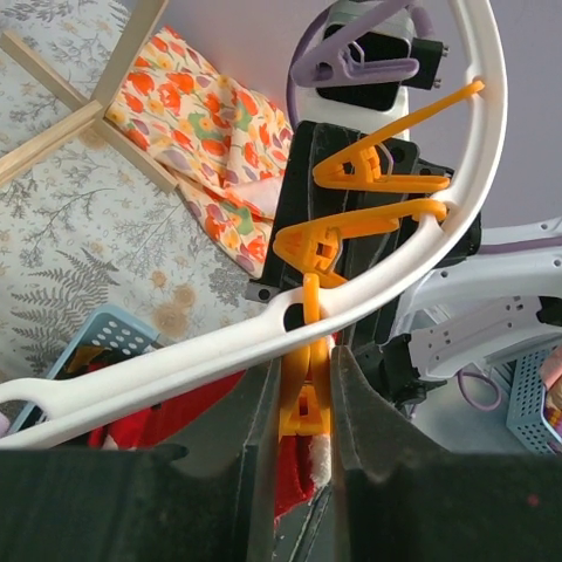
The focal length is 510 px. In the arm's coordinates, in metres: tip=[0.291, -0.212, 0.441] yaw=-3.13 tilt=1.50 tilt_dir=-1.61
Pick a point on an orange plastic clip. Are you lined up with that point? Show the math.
Orange plastic clip: at (364, 180)
Going straight down, the gripper lands at: (306, 349)
Error right in the picture ≈ 0.028 m
Error up in the picture ≈ 0.089 m
Picture right, in the arm's axes = (cos(yaw), sin(yaw)) = (cos(-3.13), sin(-3.13)) = (-1.000, -0.012)
Picture up, in the arm's axes = (-sin(yaw), cos(yaw)) = (0.012, -1.000)
Move = error right · picture right + error up · picture up = 0.028 · (-1.000, -0.012) + 0.089 · (0.012, -1.000) = (-0.027, -0.089) m
New position = tip + move = (0.291, -0.212) + (-0.027, -0.089) = (0.264, -0.301) m
Distance to move = √((-0.027)² + (-0.089)²) = 0.093 m
Lined up (within 0.02 m)? 0.093 ≥ 0.02, so no
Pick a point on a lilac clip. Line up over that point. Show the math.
Lilac clip: at (327, 69)
Going straight down, the gripper lands at: (306, 349)
Error right in the picture ≈ 0.011 m
Error up in the picture ≈ 0.157 m
Picture right, in the arm's axes = (cos(yaw), sin(yaw)) = (cos(-3.13), sin(-3.13)) = (-1.000, -0.012)
Picture up, in the arm's axes = (-sin(yaw), cos(yaw)) = (0.012, -1.000)
Move = error right · picture right + error up · picture up = 0.011 · (-1.000, -0.012) + 0.157 · (0.012, -1.000) = (-0.009, -0.157) m
New position = tip + move = (0.291, -0.212) + (-0.009, -0.157) = (0.282, -0.369) m
Distance to move = √((-0.009)² + (-0.157)²) = 0.157 m
Already lined up (within 0.02 m)? 0.157 ≥ 0.02, so no
